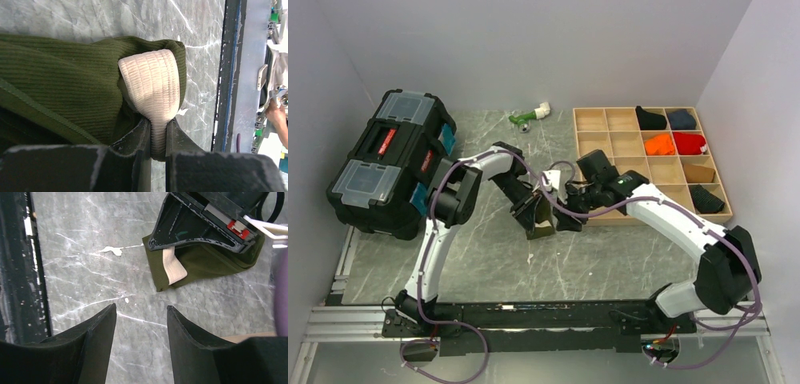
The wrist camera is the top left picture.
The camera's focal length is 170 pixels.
Determine how far the end effector tips are from the cream waistband at (151, 82).
4.5 cm
